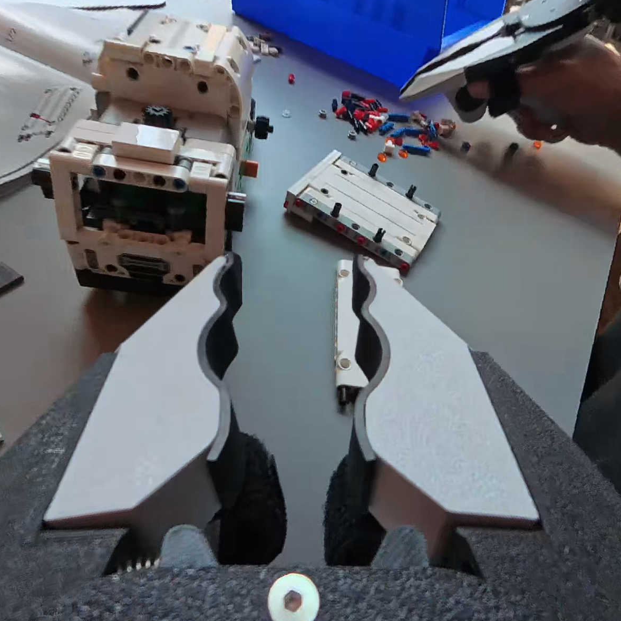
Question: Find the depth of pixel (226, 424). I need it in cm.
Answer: 7.7 centimetres

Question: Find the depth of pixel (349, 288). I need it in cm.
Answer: 24.6 centimetres

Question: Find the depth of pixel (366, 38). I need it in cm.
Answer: 46.4 centimetres

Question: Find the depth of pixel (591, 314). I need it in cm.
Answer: 28.2 centimetres

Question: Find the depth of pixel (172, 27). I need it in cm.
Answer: 21.1 centimetres

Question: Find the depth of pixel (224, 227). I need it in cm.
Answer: 18.7 centimetres

